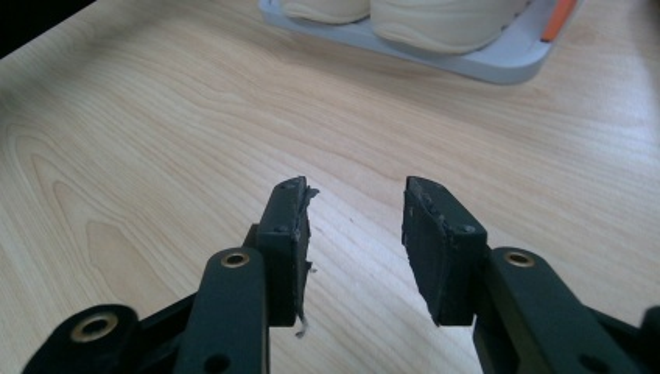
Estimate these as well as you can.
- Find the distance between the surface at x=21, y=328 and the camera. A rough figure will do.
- 7 inches
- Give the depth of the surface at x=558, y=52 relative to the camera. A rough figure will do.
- 8 inches
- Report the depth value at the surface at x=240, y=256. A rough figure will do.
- 3 inches
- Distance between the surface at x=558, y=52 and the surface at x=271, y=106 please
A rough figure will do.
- 8 inches
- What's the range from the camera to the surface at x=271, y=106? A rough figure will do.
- 9 inches
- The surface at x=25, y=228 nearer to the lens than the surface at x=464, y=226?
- no
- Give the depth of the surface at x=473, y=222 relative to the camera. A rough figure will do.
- 3 inches
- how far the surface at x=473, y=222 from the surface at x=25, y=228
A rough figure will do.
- 11 inches
